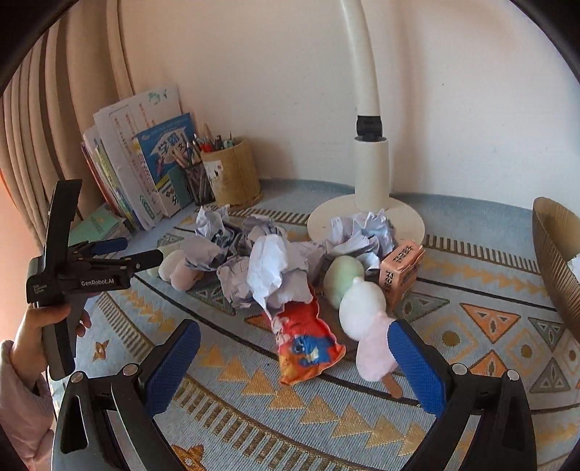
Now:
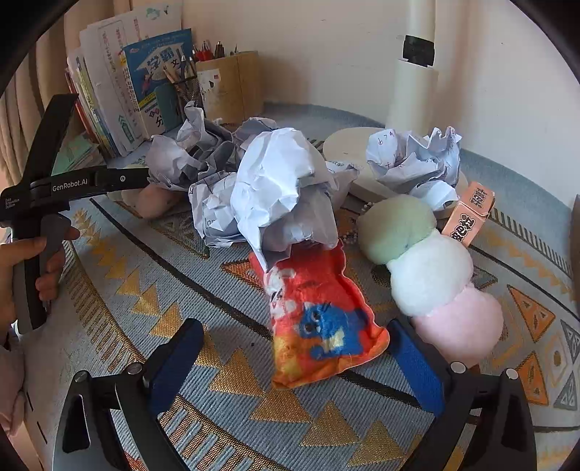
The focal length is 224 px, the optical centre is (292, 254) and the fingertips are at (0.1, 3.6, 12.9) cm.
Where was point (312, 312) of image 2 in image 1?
[299, 340]
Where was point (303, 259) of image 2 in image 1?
[293, 310]
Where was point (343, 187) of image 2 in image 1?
[314, 261]
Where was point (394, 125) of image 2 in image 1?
[357, 197]
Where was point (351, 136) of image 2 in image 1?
[327, 211]
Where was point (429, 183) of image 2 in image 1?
[366, 253]
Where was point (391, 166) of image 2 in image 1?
[339, 243]
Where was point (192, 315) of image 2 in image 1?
[228, 351]
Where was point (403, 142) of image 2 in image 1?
[350, 224]
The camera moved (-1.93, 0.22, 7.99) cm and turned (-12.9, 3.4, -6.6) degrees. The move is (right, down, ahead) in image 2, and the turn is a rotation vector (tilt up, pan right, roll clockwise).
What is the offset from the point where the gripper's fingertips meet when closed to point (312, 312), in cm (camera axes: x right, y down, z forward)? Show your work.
Same point in image 1: (299, 340)
Lens distortion: small
Without the rotation = (299, 340) rotated by (12.9, -3.4, 6.6) degrees = (279, 286)
Parallax in x = 279 - 312 = -33 px
Pixels from centre = 279 - 292 = -13 px
Depth = (focal length · move right - pixels from centre · move ahead) / parallax = (224 · (-1.93) - (-13) · 7.99) / (-33) = (-432.32 - (-103.87)) / (-33) = -328.45 / (-33) = 10.0 cm
Right of the camera = (x - centre x) · depth / focal length = (312 - 292) · 10.0 / 224 = 0.9 cm
Down from the camera = (y - centre y) · depth / focal length = (312 - 254) · 10.0 / 224 = 2.6 cm
Offset = (right, down, depth) - fingertips = (0.9, 2.6, 10.0) - (0.1, 3.6, 12.9) = (0.8, -1.0, -2.9) cm
Would the fingertips close on that exact spot? maybe
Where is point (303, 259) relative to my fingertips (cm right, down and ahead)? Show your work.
Same point in image 1: (293, 310)
Lens distortion: small
Without the rotation = (293, 310) rotated by (12.9, -3.4, 6.6) degrees = (276, 258)
Parallax in x = 276 - 303 = -27 px
Pixels from centre = 276 - 292 = -16 px
Depth = (focal length · move right - pixels from centre · move ahead) / parallax = (224 · (-1.93) - (-16) · 7.99) / (-27) = (-432.32 - (-127.84)) / (-27) = -304.48 / (-27) = 11.3 cm
Right of the camera = (x - centre x) · depth / focal length = (303 - 292) · 11.3 / 224 = 0.6 cm
Down from the camera = (y - centre y) · depth / focal length = (259 - 254) · 11.3 / 224 = 0.3 cm
Offset = (right, down, depth) - fingertips = (0.6, 0.3, 11.3) - (0.1, 3.6, 12.9) = (0.5, -3.3, -1.6) cm
Would the fingertips close on that exact spot? no
